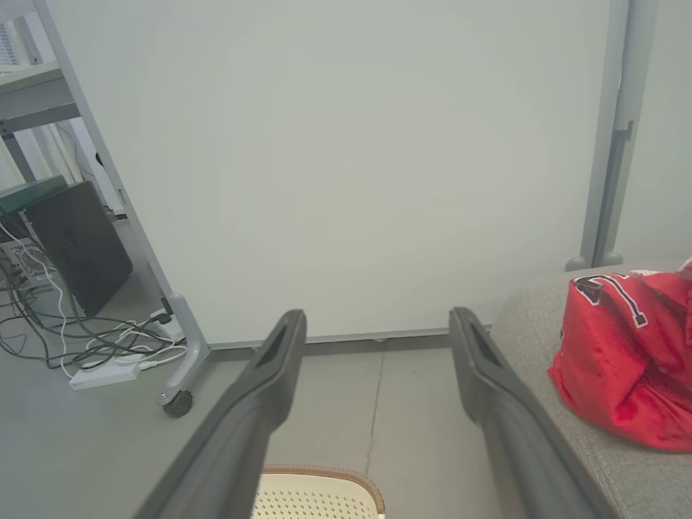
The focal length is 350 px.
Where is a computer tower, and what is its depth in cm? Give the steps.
Pixel: (60, 222)
Edges: (32, 202), (89, 317)
Size in pixels = sqrt((89 - 32)^2 + (317 - 202)^2) = 128 px
Real size ≈ 46.4 cm
Depth = focal length * real size / size in pixels = 350 * 46.4 / 128 = 126.9 cm
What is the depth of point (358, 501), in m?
0.502
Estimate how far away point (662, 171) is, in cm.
67.2
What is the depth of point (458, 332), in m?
0.098
